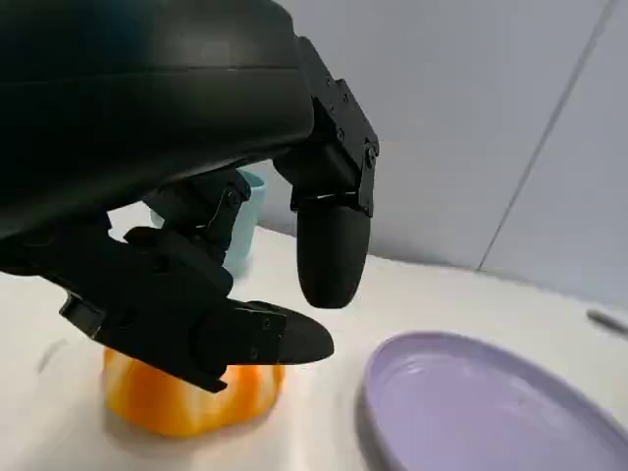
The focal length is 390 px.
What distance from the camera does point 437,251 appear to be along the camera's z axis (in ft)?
1.836

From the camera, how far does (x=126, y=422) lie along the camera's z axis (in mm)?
207

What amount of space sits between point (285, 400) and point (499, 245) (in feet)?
1.408

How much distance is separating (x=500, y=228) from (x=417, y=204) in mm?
125

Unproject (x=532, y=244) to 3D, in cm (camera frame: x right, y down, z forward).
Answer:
(30.5, 1.1, 55.0)

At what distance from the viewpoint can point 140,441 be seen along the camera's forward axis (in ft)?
0.654

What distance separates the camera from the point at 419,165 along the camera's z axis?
517 millimetres

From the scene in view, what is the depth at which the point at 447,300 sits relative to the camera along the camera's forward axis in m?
0.429

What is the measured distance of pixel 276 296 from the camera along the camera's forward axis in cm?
36.3

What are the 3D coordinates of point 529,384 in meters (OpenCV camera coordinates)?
(0.165, 0.116, 0.300)

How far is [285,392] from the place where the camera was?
249 mm

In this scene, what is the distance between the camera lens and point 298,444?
21.7cm

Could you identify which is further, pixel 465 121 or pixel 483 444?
pixel 465 121

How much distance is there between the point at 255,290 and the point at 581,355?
1.067 ft

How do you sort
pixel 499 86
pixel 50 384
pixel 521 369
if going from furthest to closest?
1. pixel 499 86
2. pixel 521 369
3. pixel 50 384

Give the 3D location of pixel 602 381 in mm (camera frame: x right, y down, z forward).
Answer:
(252, 129, 340)

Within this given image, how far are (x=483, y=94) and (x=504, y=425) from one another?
383 millimetres

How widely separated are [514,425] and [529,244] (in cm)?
35.5

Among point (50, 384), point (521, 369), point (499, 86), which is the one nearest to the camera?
point (50, 384)

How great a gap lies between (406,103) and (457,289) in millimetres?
240

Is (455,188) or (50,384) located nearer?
(50,384)

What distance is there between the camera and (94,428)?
20.1cm

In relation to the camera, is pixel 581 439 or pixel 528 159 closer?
pixel 581 439
